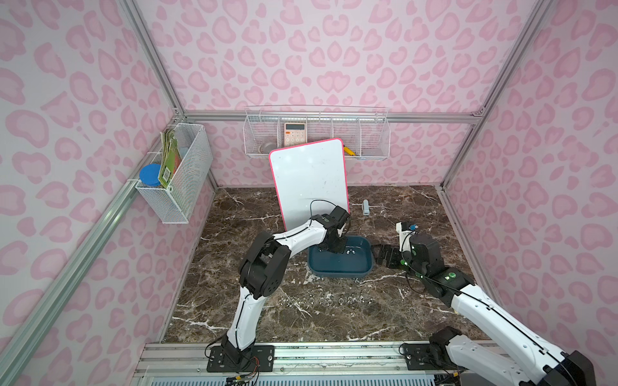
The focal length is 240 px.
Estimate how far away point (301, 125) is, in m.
0.964
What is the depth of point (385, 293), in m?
0.882
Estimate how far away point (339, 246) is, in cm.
87.8
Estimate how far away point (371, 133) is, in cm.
105.1
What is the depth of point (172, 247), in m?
0.935
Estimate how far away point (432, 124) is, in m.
1.023
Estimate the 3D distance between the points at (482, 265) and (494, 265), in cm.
5.5
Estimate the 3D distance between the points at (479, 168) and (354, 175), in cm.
54.1
